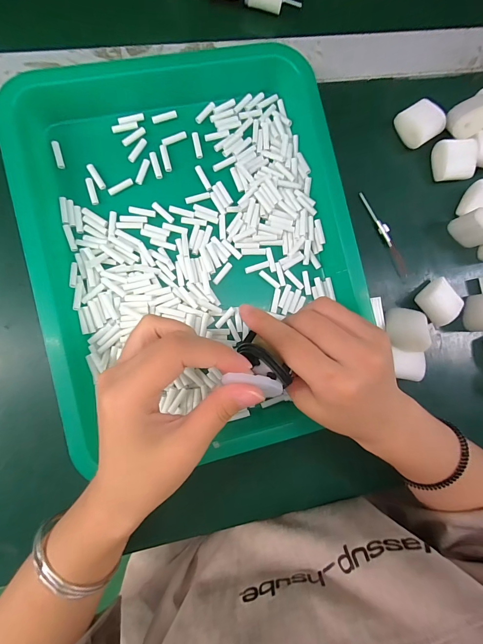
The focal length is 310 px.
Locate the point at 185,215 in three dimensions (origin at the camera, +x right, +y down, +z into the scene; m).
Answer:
(-0.050, -0.095, 0.273)

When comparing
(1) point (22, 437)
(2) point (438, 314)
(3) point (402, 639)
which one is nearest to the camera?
(3) point (402, 639)

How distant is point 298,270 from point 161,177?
0.487 feet

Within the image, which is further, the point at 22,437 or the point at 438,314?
the point at 438,314

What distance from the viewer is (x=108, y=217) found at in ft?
0.871

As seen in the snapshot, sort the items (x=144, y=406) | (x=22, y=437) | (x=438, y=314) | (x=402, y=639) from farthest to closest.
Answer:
(x=438, y=314), (x=22, y=437), (x=402, y=639), (x=144, y=406)

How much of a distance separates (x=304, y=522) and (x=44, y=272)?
0.960 ft

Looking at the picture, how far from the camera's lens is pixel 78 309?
0.820 ft

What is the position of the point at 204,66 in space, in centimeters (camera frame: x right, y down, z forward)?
(-3.4, -23.4, 28.0)

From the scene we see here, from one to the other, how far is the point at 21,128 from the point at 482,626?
433 millimetres

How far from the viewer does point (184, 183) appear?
275 millimetres

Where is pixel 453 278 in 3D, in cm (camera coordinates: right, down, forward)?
(21.7, -4.5, 31.3)

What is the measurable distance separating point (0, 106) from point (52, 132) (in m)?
0.036

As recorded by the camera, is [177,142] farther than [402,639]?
Yes

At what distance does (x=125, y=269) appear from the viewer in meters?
0.263

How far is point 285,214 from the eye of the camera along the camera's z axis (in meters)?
0.278

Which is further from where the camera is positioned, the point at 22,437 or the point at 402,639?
the point at 22,437

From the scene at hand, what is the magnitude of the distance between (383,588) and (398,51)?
47.1 centimetres

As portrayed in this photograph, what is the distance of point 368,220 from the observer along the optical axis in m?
0.300

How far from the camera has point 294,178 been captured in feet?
0.926

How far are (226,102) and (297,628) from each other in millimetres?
406

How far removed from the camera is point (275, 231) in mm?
278

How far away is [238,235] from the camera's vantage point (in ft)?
0.907
